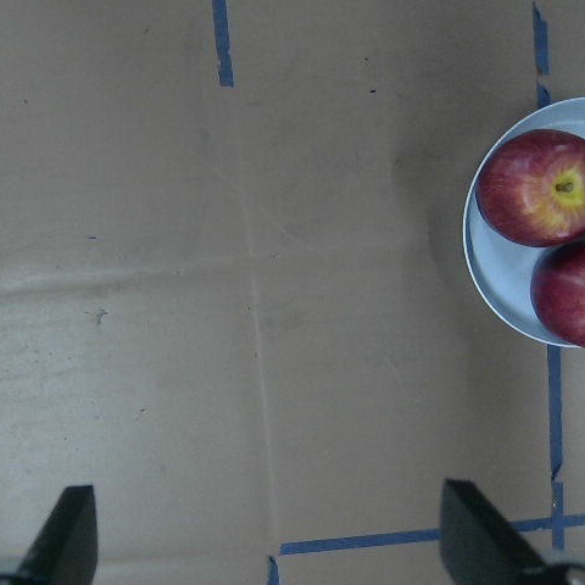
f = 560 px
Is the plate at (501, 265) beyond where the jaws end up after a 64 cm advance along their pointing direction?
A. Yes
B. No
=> B. No
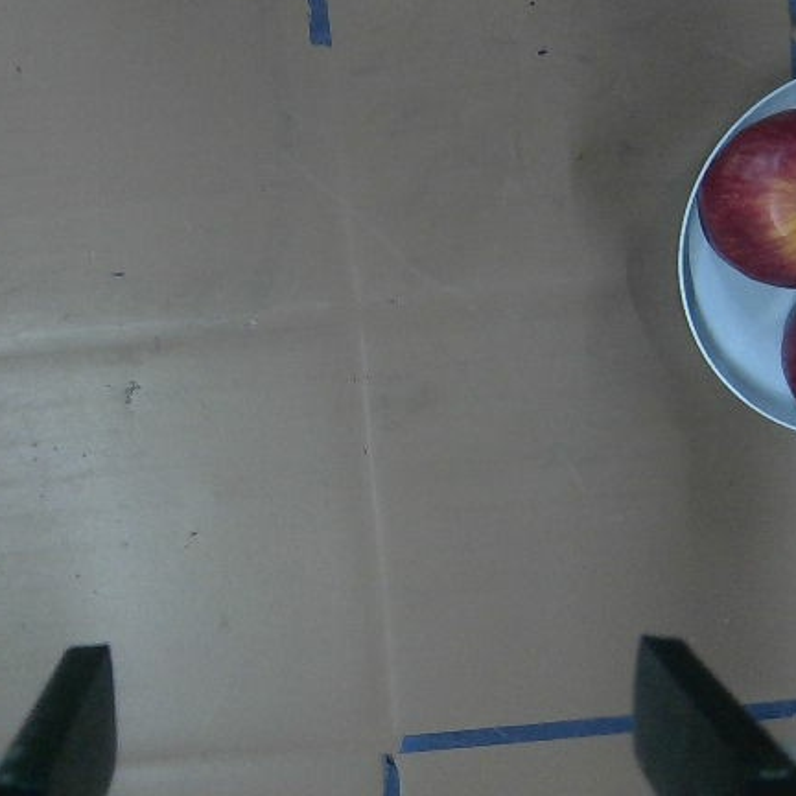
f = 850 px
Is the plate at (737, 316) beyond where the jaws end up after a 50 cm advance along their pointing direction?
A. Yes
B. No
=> B. No
